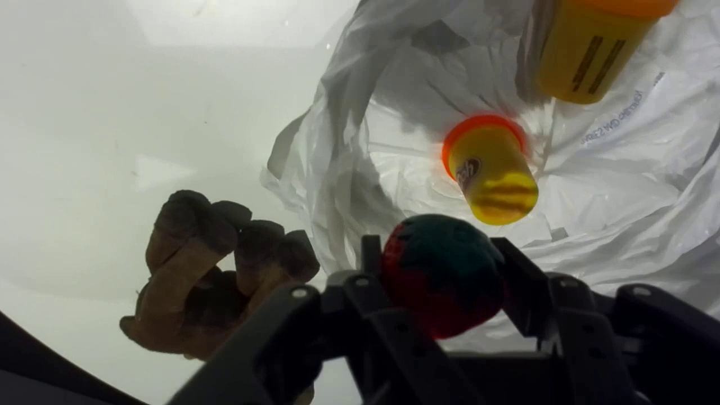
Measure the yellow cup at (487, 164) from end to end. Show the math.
Actual size ≈ 6.9 cm
Edges: (475, 116), (502, 224)
Size in the image = sqrt((502 - 475)^2 + (224 - 116)^2) = 111 px
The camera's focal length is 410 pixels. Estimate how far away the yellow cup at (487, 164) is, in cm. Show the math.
Distance = focal length * actual size / size in the image = 410 * 6.9 / 111 = 25.5 cm
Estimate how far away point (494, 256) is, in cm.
14.4
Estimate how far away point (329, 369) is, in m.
0.442
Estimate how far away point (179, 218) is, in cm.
27.4
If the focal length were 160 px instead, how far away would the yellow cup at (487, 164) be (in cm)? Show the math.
Distance = focal length * actual size / size in the image = 160 * 6.9 / 111 = 9.9 cm
